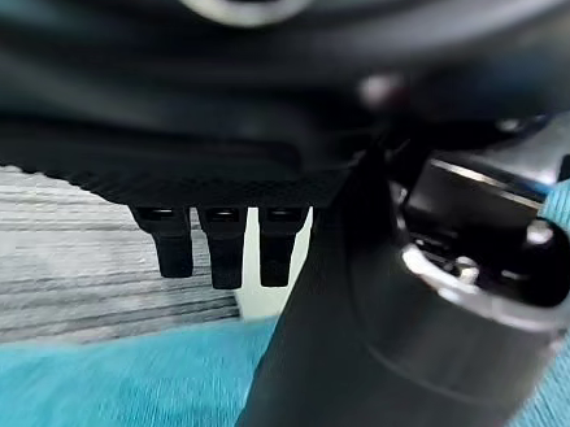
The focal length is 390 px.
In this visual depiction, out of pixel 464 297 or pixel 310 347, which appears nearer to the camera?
pixel 464 297

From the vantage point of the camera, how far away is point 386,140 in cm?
6.4

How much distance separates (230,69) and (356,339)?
0.05 meters

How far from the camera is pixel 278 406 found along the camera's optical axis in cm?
8.5

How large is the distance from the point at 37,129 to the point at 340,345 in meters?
0.06

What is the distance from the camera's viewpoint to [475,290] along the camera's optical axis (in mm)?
54

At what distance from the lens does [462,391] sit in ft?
0.20

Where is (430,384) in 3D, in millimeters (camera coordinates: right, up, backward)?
(22, -26, -60)

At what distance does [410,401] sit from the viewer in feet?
0.20

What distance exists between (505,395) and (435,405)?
11mm

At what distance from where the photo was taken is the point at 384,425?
0.07 metres

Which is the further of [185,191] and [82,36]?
[185,191]

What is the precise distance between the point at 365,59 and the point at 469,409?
0.06 meters

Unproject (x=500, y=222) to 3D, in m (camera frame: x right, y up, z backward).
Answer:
(0.034, -0.002, -0.064)

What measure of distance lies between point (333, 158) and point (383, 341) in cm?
3.1

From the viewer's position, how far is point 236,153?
2.56 inches

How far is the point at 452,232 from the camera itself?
0.06 m

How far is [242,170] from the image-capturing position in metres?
0.07

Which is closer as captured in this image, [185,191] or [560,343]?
[560,343]

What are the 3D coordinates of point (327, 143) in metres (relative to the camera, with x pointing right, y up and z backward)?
(0.007, 0.011, -0.064)
